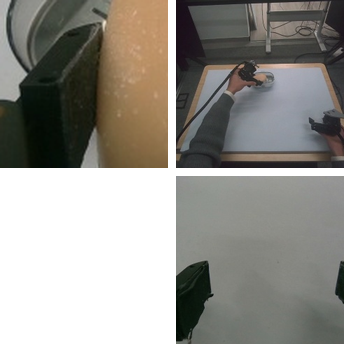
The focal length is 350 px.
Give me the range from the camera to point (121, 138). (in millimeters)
approx. 85 mm

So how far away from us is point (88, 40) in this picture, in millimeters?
approx. 95 mm

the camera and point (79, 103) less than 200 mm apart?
yes

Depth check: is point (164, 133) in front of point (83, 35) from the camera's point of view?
yes

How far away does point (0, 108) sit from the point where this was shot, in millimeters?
approx. 84 mm

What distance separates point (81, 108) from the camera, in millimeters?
approx. 90 mm

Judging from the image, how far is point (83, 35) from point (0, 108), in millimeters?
approx. 30 mm

